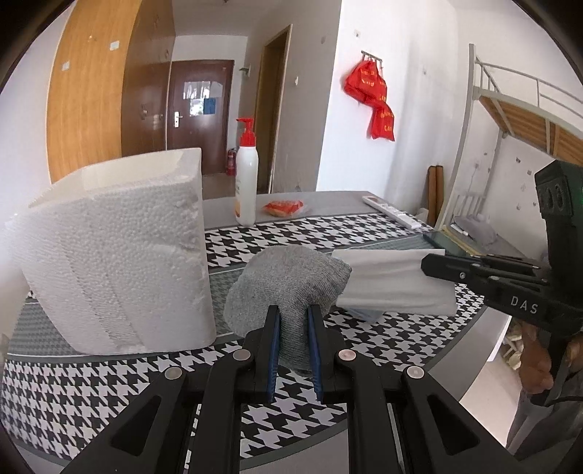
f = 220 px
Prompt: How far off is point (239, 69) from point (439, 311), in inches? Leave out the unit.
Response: 159.7

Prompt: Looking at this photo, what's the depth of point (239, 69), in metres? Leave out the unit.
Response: 2.653

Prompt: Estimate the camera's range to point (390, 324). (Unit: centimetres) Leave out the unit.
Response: 24.9

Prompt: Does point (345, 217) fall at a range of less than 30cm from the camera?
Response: no

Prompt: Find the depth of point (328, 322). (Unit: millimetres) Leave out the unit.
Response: 245

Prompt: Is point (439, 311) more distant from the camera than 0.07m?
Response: yes

